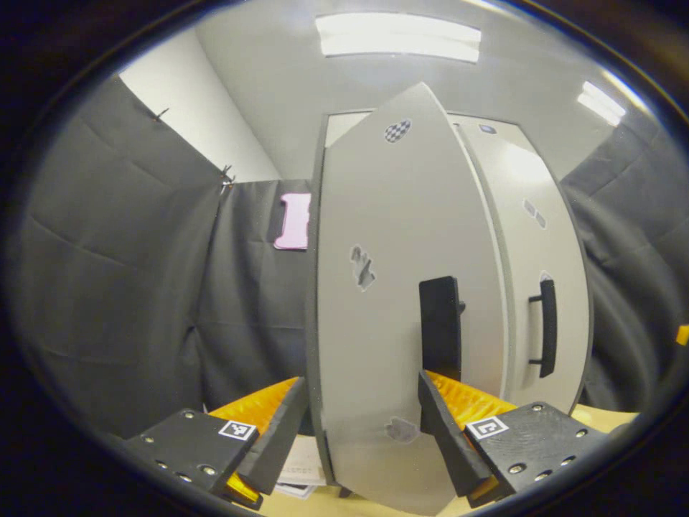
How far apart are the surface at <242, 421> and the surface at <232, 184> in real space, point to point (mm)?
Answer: I get 1371 millimetres.
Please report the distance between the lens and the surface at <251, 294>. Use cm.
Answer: Looks like 90.8 centimetres.
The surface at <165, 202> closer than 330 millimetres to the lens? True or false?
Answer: False
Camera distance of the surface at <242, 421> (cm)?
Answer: 7.4 centimetres from the camera.
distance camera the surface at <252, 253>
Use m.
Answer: Looks like 0.992 metres.
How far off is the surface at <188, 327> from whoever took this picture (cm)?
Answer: Roughly 75.8 centimetres from the viewpoint.
